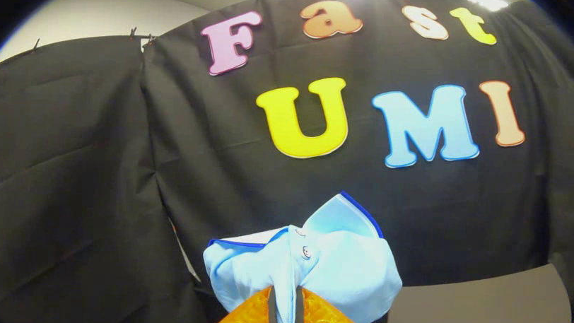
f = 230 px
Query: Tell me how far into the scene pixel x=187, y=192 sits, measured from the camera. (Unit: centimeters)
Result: 81.7 cm.
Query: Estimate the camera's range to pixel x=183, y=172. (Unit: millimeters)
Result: 816 mm.
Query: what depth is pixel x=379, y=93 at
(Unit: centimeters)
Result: 75.5 cm.
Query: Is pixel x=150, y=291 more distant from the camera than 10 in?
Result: Yep.
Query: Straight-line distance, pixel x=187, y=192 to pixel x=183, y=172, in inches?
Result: 3.5 in.
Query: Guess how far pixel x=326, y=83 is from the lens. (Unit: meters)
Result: 0.796 m.
